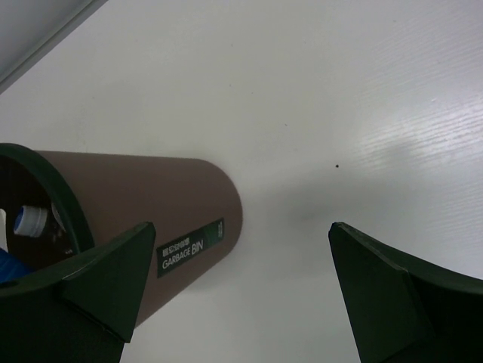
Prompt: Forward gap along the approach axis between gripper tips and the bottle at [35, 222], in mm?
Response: around 82mm

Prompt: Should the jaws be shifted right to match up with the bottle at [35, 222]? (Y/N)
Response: N

